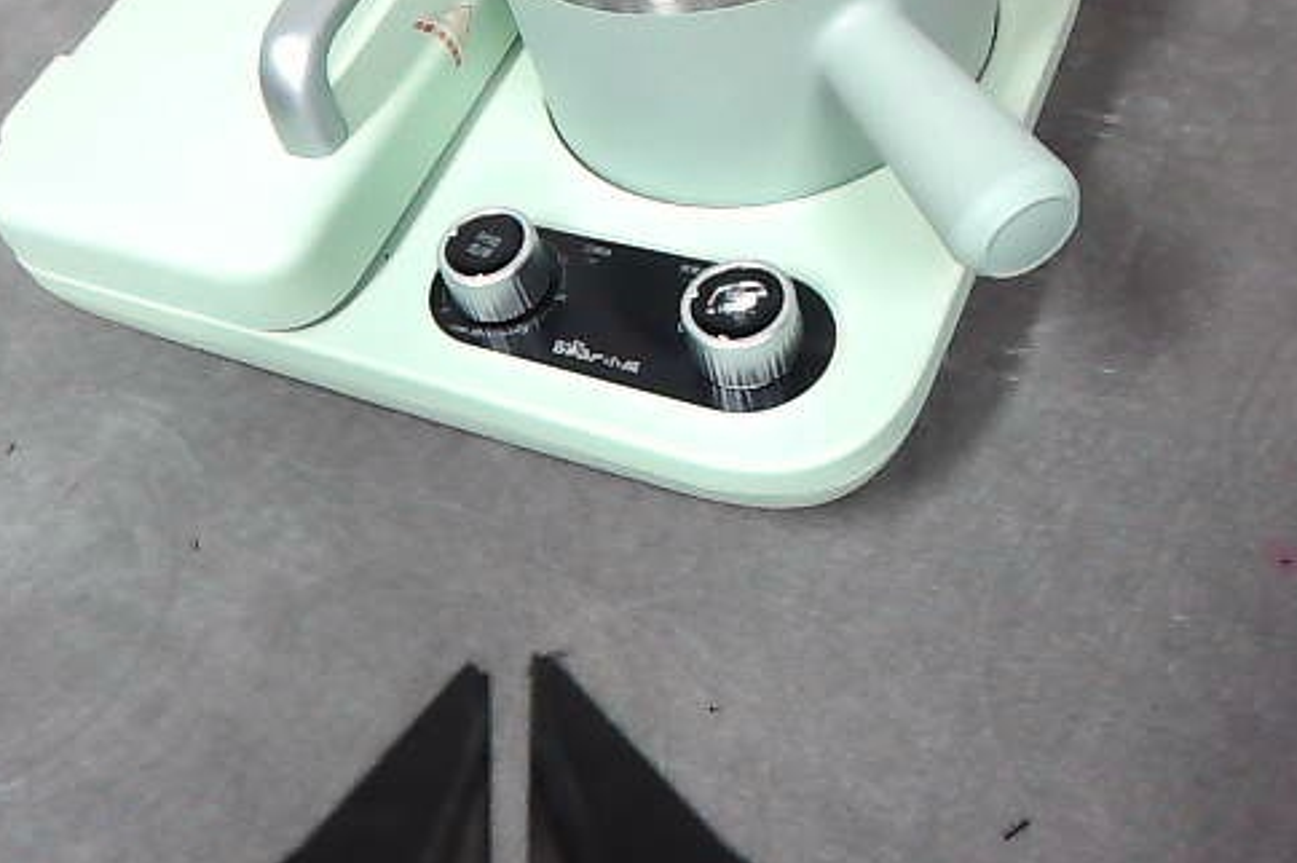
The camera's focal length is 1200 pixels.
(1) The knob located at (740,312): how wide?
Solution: 32 millimetres.
